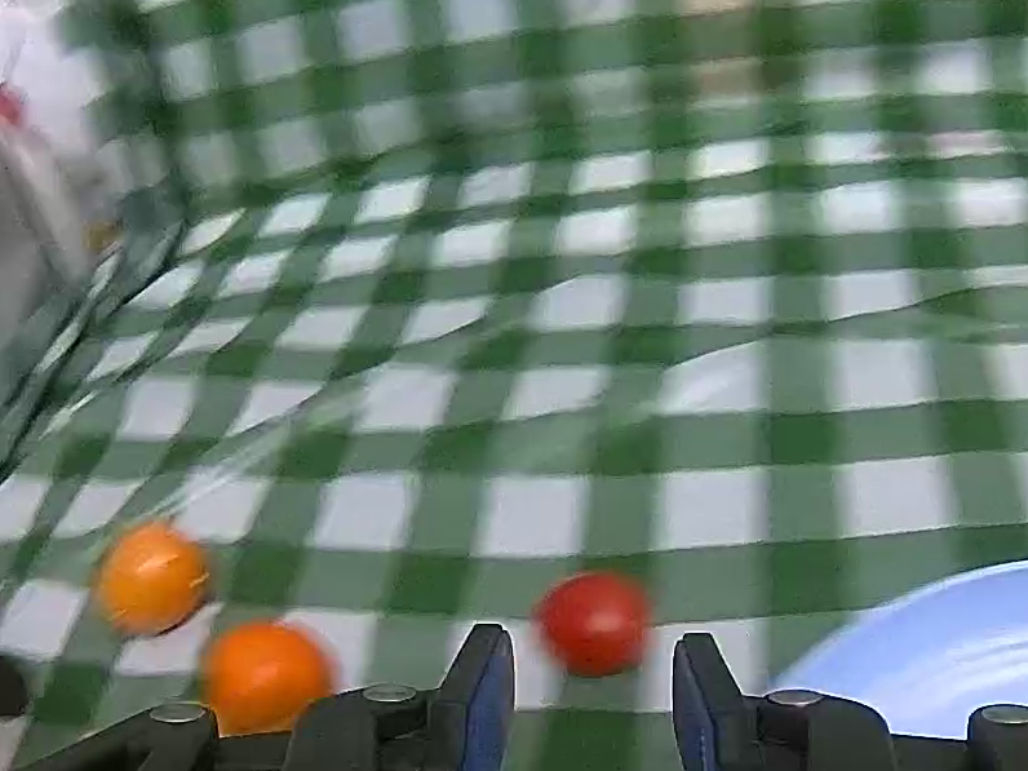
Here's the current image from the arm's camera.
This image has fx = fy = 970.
Of the two ends of the x-interval covering the red tomato at (x=590, y=619) and the orange fruit at (x=153, y=572), which, left or right, is set by the red tomato at (x=590, y=619)?
Options: right | left

right

Would a block dropped immediately to the image-right of the red tomato at (x=590, y=619) crowd the space between the red tomato at (x=590, y=619) and the orange fruit at (x=153, y=572)?
Options: no | yes

no

